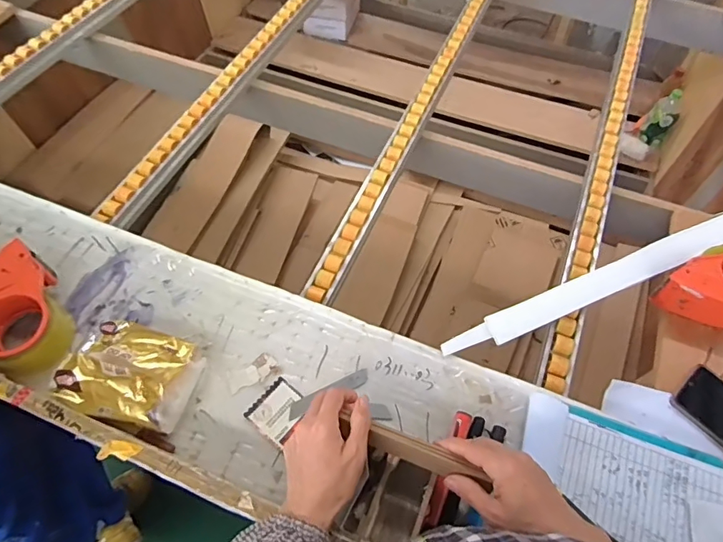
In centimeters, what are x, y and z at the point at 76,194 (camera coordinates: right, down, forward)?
(-81.4, -21.9, 139.2)

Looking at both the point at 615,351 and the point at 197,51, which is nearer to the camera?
the point at 615,351

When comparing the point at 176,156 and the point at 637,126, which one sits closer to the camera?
the point at 176,156

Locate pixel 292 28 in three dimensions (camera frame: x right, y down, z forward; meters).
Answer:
(-0.143, -0.512, 0.998)

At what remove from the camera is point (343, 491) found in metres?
0.42

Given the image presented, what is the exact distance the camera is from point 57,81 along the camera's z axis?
144.1 cm

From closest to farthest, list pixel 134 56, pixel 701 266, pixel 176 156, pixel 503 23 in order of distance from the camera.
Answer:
1. pixel 701 266
2. pixel 176 156
3. pixel 134 56
4. pixel 503 23

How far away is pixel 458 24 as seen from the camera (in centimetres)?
97.4

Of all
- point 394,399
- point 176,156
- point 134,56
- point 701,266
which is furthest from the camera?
point 134,56

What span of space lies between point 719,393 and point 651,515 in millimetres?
222

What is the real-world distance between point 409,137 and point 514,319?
1.277 ft

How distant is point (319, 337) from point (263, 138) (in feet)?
3.36

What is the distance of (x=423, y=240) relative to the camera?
54.16 inches

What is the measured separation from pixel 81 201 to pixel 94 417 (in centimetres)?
106.7

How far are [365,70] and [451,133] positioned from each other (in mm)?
410

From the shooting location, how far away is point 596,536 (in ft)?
1.25

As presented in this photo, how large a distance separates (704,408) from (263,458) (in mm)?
560

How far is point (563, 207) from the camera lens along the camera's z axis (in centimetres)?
83.5

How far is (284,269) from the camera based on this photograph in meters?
1.33

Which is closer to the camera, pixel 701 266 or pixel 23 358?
pixel 23 358

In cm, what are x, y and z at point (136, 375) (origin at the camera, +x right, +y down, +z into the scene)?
(-25.6, 11.9, 54.9)

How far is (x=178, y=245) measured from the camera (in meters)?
1.18

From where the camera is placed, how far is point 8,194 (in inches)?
29.04
